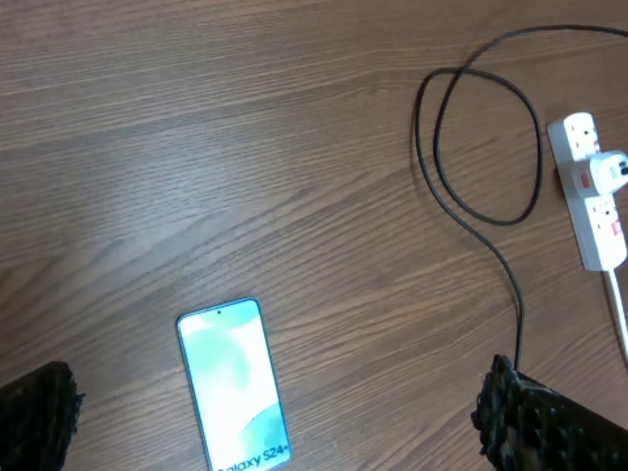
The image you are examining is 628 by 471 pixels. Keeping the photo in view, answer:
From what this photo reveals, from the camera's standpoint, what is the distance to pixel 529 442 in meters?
0.084

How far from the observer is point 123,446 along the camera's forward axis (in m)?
0.341

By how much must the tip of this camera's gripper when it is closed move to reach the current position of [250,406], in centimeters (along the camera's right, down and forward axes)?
(-5.1, 12.1, 28.6)

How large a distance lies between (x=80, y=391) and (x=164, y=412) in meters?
0.070

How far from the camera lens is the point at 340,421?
42.7 cm

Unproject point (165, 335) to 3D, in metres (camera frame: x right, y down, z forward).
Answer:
(-0.129, 0.087, 0.360)

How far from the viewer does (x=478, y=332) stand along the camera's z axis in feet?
1.669

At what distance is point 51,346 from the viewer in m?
0.323

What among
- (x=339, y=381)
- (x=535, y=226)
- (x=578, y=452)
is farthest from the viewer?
(x=535, y=226)

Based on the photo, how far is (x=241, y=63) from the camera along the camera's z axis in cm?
40.2

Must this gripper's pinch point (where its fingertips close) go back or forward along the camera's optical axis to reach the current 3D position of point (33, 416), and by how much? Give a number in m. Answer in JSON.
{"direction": "back", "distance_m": 0.018}

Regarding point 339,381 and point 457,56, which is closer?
point 339,381

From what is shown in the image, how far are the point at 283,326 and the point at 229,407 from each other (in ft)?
0.285

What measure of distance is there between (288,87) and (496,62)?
0.290 meters

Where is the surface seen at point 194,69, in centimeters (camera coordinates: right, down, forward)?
(-11.0, -15.2, 38.2)

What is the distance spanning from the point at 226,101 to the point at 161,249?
15.0cm

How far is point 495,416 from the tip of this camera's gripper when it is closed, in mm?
48

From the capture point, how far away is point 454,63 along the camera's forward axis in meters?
0.515

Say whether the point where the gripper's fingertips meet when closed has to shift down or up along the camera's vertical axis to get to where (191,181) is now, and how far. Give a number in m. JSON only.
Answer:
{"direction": "up", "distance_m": 0.083}

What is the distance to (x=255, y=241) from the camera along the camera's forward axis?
399 millimetres

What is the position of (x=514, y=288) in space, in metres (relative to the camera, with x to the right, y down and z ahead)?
(0.243, 0.064, 0.532)

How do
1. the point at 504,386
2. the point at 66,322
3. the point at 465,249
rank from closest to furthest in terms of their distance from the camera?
the point at 504,386, the point at 66,322, the point at 465,249

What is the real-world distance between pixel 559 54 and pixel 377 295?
43.2 centimetres

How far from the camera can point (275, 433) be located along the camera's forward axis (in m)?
0.389

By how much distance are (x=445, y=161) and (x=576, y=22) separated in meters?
0.321

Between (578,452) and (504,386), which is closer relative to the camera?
(578,452)
